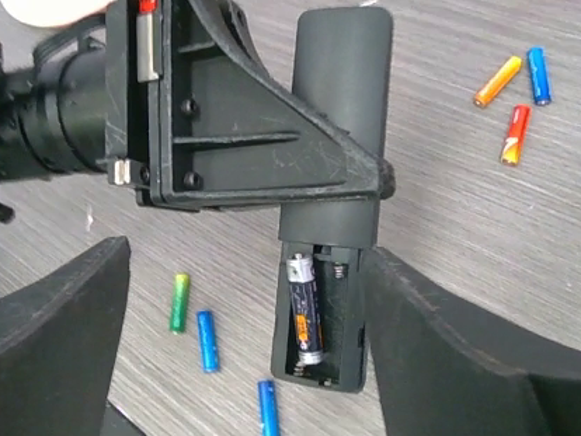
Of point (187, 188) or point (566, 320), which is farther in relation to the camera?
point (566, 320)

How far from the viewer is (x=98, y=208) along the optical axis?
1.488ft

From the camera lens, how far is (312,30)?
215mm

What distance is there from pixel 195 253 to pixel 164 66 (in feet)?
0.746

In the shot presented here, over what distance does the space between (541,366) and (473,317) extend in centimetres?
2.4

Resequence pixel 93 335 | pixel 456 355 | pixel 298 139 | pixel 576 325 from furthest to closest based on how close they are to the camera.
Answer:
1. pixel 576 325
2. pixel 298 139
3. pixel 93 335
4. pixel 456 355

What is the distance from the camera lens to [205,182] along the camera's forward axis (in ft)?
0.712

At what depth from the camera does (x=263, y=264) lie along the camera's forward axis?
0.402 metres

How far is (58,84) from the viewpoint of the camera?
0.752 ft

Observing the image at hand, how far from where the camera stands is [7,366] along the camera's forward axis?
2.98 inches

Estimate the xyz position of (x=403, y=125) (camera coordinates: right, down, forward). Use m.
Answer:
(0.082, -0.068, 0.407)

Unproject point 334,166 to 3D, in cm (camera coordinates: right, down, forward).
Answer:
(1.6, -1.9, 20.3)

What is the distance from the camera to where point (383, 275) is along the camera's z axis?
0.412ft

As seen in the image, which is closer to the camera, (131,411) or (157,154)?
(157,154)

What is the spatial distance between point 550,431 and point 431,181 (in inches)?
13.46

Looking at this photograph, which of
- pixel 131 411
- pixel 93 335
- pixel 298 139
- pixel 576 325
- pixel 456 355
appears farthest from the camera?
pixel 131 411

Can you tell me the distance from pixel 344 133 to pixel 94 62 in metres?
0.113

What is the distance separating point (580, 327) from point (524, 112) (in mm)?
142

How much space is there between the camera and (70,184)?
1.541 feet

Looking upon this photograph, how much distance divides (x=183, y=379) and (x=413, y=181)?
0.702ft

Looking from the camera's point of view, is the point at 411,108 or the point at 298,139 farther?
the point at 411,108

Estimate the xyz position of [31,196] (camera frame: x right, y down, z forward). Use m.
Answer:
(-0.233, -0.019, 0.477)

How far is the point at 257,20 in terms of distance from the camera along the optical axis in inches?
18.65
